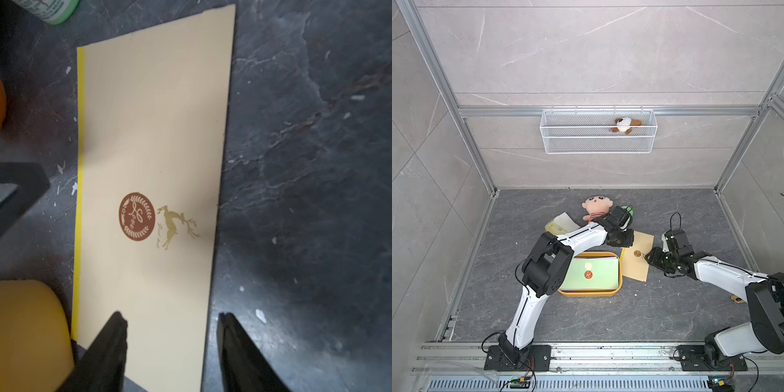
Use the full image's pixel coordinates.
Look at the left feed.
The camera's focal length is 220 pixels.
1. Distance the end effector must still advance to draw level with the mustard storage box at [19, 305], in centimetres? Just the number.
5.2
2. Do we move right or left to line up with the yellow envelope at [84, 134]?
left
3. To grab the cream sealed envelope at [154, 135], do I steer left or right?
left
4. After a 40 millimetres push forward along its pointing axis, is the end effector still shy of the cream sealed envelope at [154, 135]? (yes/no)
Yes.
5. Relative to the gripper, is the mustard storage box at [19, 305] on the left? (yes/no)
Yes.
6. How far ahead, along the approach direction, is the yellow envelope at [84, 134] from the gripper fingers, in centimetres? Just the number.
11.0
